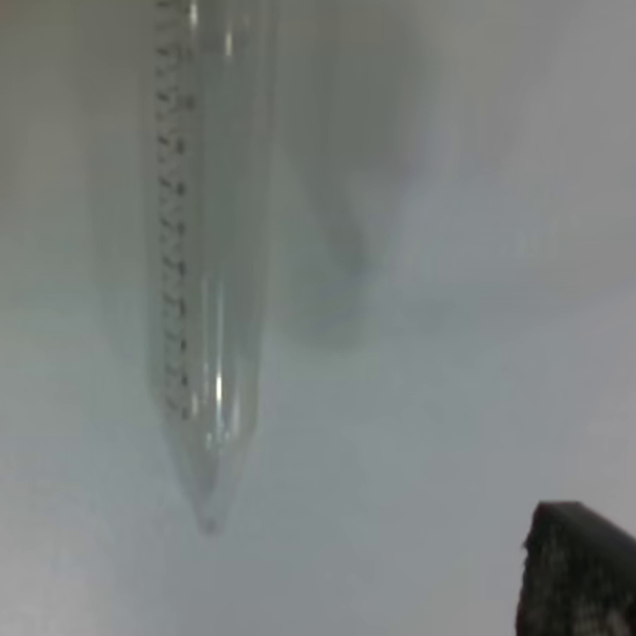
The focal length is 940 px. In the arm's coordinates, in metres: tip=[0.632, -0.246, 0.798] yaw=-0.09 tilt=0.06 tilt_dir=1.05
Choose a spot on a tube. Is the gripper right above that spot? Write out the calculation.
Tube: at (212, 265)
Going straight down, the gripper lands at: (182, 405)
Error right in the image ~ 0.005 m
Error up in the image ~ 0.026 m
Image right, in the arm's axes = (cos(yaw), sin(yaw)) = (cos(-0.09), sin(-0.09)) = (0.996, -0.090)
Image up, in the arm's axes = (-sin(yaw), cos(yaw)) = (0.090, 0.996)
Move = error right * image right + error up * image up = 0.005 * (0.996, -0.090) + 0.026 * (0.090, 0.996) = (0.007, 0.025) m
New position = tip + move = (0.632, -0.246) + (0.007, 0.025) = (0.639, -0.221) m
Length of the move = sqrt(0.007**2 + 0.025**2) = 0.026 m
Lined up (within 0.02 m)? 0.026 >= 0.02, so no
